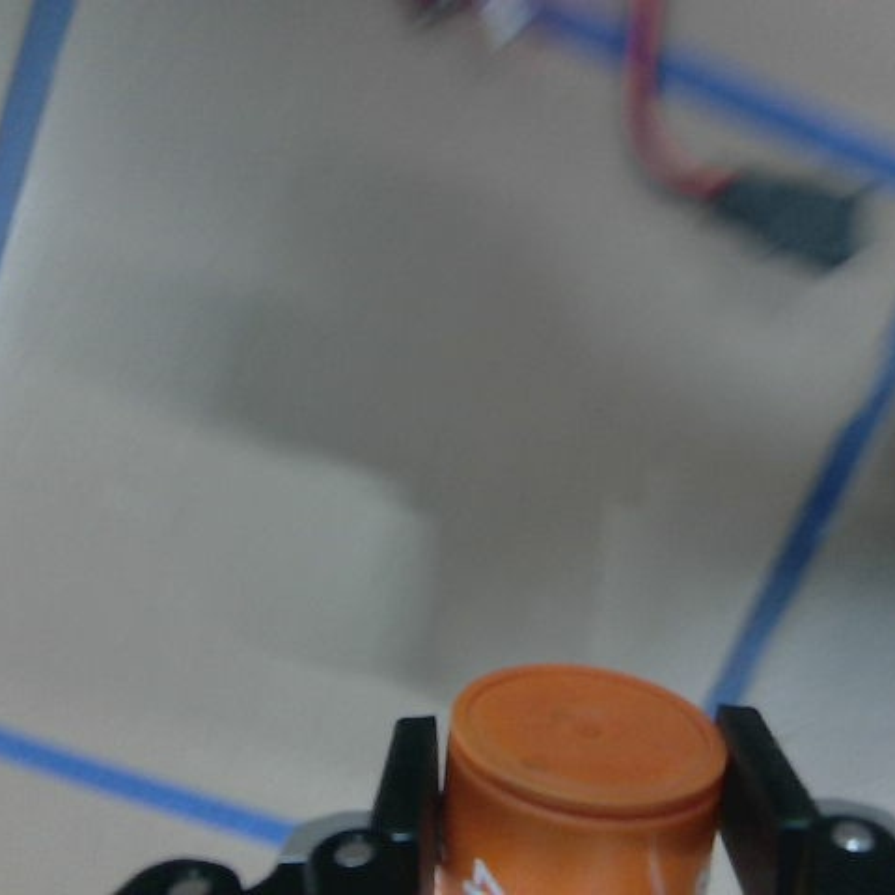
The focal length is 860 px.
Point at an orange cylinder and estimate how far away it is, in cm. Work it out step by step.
Location: (582, 787)
Endpoints: (446, 780), (720, 780)
Apparent span = 720 - 446 = 274 px
Actual span ≈ 4.3 cm
Depth = focal length * actual span / apparent span = 860 * 4.3 / 274 = 13.5 cm
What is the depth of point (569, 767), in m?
0.13
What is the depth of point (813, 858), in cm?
10.8
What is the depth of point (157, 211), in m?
0.23
